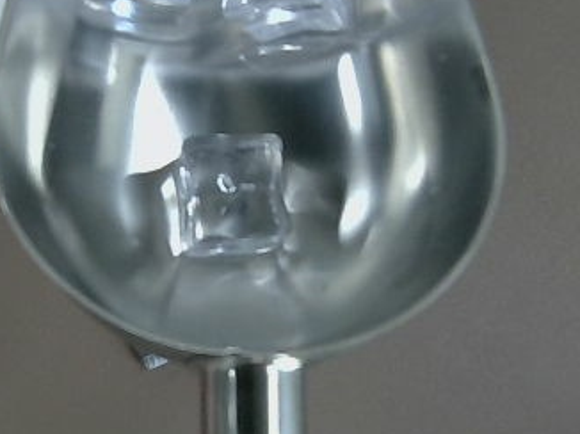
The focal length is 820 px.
Estimate the camera's range to the surface at (522, 166).
~397 mm

I'd like to know the distance between the surface at (511, 89) and the surface at (68, 338).
~234 mm

How big is the depth gap between the surface at (68, 338) and the surface at (216, 361)?
~224 mm

What distance is there between the surface at (216, 361) and the surface at (541, 388)?
~290 mm

How far is the surface at (40, 22) to the surface at (481, 429)?
~270 mm

